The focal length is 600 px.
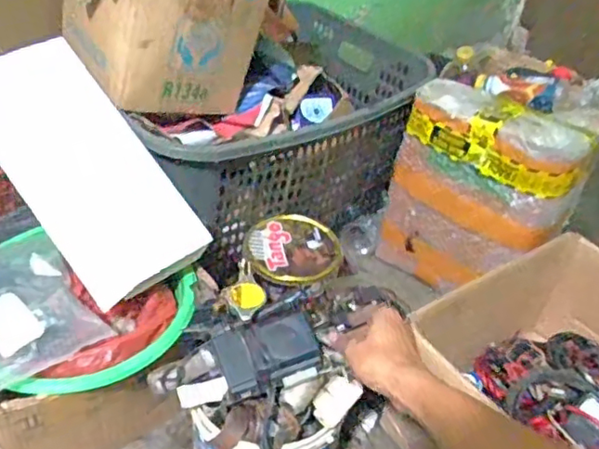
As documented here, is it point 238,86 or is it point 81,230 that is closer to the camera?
point 81,230

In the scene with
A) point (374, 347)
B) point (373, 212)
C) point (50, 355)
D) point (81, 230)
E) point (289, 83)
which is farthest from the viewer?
point (373, 212)

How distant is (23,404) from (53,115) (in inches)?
13.85

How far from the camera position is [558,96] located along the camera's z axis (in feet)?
3.11

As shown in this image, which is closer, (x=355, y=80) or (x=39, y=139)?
(x=39, y=139)

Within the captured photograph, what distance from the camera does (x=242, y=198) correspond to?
87.3 cm

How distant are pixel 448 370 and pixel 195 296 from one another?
0.998 feet

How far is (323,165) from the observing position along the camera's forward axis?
107.7cm

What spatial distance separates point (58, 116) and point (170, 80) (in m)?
0.15

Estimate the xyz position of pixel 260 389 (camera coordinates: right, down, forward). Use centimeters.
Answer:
(-3.9, 16.4, 59.2)

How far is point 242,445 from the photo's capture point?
60.9cm

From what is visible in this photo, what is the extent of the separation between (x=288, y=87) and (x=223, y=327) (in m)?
0.48

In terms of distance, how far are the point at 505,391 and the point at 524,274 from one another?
21.9 centimetres

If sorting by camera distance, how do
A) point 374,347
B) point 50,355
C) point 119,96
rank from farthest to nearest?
point 119,96, point 50,355, point 374,347

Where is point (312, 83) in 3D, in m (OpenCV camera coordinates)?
(0.022, -0.236, 0.995)

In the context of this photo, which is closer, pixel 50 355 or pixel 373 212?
pixel 50 355

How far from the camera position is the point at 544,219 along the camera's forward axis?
90.6cm

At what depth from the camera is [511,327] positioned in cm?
98.5

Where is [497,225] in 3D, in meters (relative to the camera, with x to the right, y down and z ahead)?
(0.306, 0.002, 0.929)

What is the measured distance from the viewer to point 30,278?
0.69 m

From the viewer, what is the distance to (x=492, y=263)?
963 mm

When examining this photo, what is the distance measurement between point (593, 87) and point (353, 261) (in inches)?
20.10

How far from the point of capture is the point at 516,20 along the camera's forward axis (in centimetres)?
199.2
